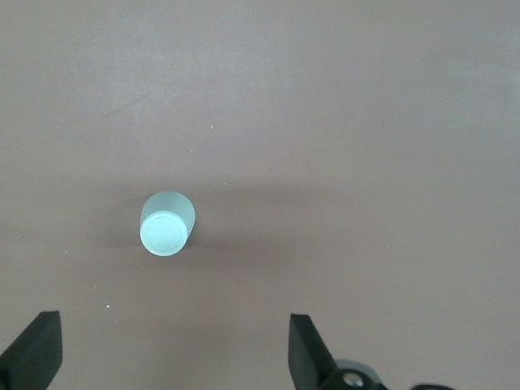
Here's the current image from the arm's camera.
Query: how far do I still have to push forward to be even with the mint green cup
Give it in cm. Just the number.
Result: 28.9
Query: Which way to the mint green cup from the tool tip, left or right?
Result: left
